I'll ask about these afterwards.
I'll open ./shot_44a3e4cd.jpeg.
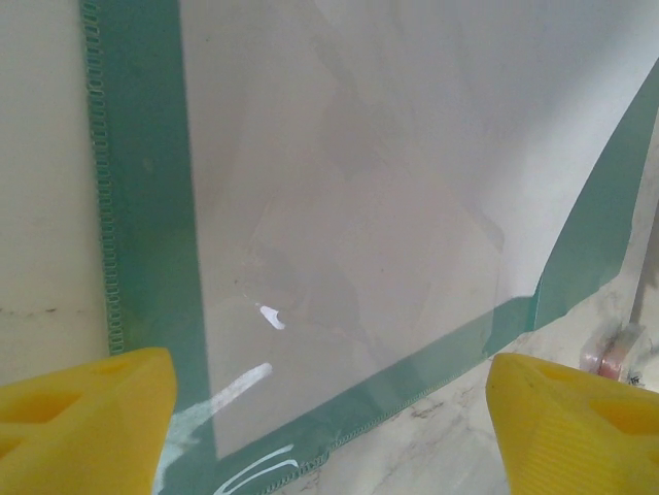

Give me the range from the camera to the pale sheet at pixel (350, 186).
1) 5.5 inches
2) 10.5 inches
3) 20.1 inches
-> 1
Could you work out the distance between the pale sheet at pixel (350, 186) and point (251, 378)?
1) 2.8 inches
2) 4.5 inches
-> 1
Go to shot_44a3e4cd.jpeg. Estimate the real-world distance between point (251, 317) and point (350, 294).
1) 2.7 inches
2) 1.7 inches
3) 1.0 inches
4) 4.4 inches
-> 2
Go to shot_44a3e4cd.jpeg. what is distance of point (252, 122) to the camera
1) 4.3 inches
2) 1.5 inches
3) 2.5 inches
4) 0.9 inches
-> 1
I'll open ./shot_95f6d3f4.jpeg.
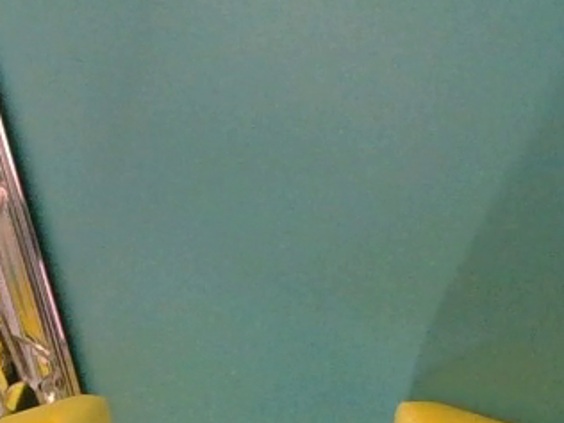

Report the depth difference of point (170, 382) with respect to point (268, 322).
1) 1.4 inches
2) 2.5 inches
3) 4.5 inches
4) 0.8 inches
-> 4
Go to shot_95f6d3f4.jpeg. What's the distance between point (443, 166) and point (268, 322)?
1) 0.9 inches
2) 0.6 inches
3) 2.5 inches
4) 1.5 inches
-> 4
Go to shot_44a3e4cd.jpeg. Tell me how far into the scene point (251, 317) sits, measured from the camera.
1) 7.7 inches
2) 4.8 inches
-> 2
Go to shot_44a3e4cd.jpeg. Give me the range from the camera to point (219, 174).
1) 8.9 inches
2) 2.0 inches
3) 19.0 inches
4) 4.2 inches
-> 4
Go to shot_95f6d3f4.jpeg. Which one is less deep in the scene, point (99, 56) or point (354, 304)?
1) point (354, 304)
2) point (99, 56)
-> 1
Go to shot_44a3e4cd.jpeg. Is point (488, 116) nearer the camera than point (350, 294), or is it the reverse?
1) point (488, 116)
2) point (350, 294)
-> 2
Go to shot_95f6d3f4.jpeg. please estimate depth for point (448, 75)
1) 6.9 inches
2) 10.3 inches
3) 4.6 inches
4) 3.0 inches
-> 4
